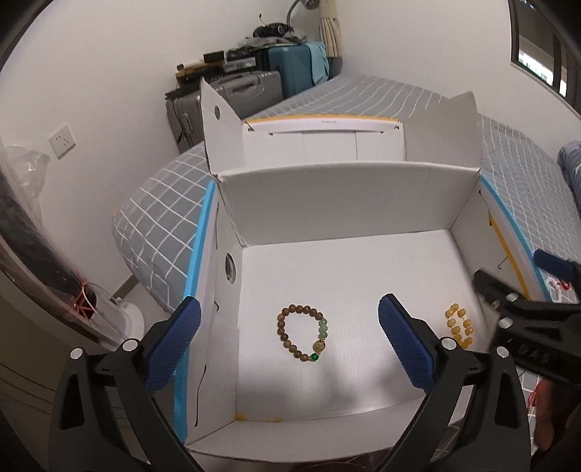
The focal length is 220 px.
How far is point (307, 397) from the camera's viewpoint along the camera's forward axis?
0.598 ft

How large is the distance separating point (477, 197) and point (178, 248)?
1.437 ft

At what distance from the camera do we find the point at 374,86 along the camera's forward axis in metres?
0.853

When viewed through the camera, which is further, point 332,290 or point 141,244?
point 141,244

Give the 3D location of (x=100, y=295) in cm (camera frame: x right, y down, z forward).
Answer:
(-74.6, 22.5, 63.1)

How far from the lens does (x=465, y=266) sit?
251mm

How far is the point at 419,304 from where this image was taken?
0.230 metres

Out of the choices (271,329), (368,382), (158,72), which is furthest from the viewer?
(158,72)

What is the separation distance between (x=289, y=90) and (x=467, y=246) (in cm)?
94.9

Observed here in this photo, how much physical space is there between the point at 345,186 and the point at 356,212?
0.044 metres

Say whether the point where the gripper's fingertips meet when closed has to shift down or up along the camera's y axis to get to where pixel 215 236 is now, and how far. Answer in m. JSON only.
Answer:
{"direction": "up", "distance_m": 0.036}

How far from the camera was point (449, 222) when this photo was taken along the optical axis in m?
0.280

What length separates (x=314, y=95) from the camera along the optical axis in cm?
80.0

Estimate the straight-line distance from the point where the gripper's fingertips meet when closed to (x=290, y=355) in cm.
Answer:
12.0

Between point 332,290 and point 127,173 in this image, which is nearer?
point 332,290

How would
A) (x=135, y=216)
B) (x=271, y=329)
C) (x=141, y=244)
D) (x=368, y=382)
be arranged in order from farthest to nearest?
(x=135, y=216)
(x=141, y=244)
(x=271, y=329)
(x=368, y=382)

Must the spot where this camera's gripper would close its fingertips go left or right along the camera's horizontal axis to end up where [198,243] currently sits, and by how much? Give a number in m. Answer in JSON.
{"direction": "left", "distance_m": 0.069}

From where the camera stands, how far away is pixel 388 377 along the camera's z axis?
18.4 centimetres

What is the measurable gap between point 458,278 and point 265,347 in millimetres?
268

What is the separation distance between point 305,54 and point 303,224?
3.287ft

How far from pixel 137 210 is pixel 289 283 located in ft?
1.145

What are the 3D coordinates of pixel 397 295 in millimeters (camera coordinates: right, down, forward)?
(131, 69, 241)

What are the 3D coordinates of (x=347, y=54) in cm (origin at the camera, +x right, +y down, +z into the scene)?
(33.8, -105.9, 93.0)

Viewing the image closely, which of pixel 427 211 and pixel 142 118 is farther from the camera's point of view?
pixel 142 118

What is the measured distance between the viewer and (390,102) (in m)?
0.753

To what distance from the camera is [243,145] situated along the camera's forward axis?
16.10 inches

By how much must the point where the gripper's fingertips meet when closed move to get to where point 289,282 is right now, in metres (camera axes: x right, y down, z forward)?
(0.001, 0.018, 0.134)
